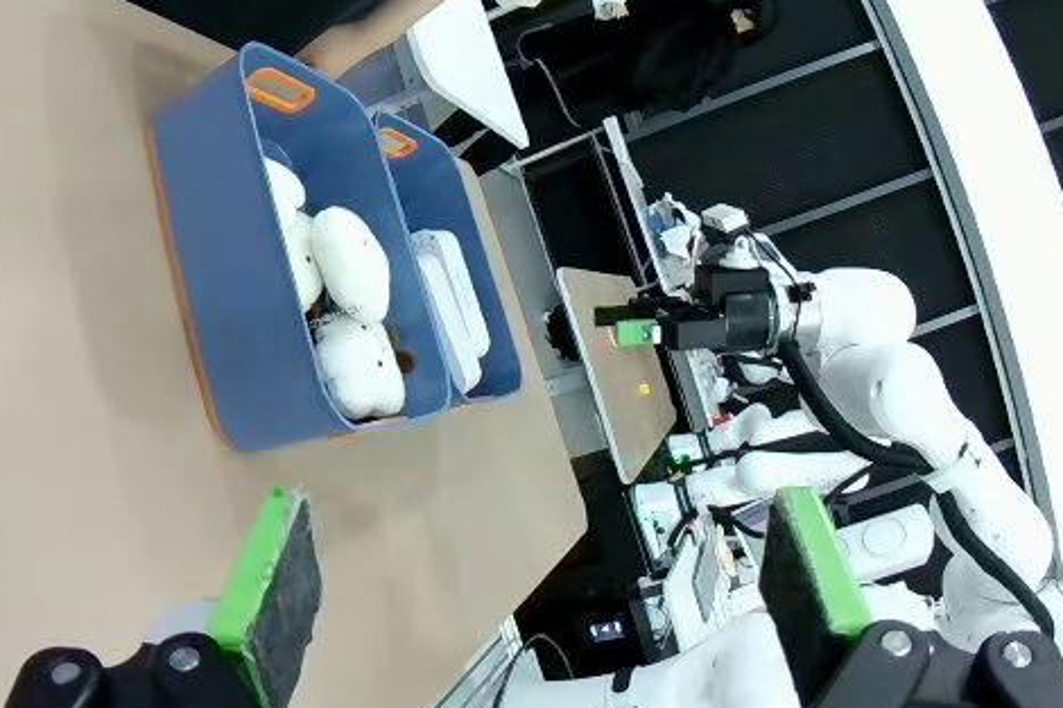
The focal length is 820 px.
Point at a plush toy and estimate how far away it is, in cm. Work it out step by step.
Pixel: (351, 258)
Edge pixels: (333, 206), (371, 322)
Size in the image = √((371 - 333)² + (322 - 206)²) = 122 px
Physical size ≈ 9.5 cm
Distance from the camera = focal length · physical size / size in the image = 820 · 9.5 / 122 = 63.9 cm
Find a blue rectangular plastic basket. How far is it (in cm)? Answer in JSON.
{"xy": [209, 268], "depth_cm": 51.1}
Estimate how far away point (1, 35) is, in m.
0.422
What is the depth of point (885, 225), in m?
4.605
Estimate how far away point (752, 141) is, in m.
4.818
